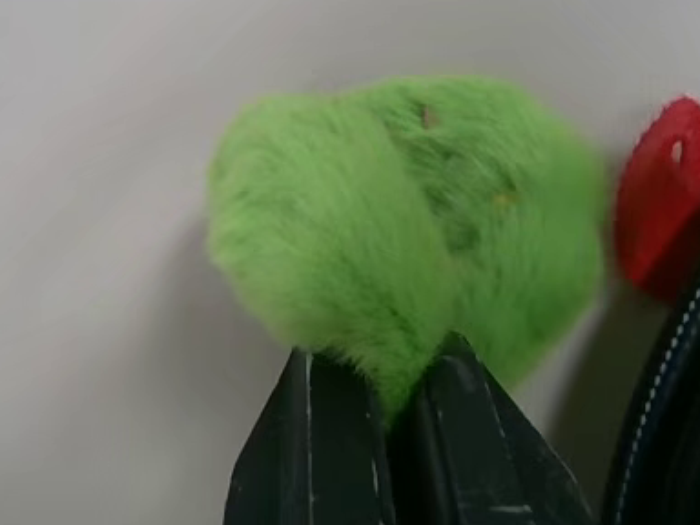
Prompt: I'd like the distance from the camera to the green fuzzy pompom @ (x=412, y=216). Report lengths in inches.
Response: Around 3.3 inches.

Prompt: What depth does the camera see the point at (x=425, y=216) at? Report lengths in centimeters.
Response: The depth is 8.7 centimeters.

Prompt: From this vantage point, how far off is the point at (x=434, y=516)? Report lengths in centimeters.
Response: The depth is 6.5 centimeters.

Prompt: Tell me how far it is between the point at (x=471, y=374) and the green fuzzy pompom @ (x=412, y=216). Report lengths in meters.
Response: 0.020 meters

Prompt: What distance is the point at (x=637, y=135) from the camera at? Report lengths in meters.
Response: Depth: 0.121 meters.

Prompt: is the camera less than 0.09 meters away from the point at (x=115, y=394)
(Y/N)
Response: N

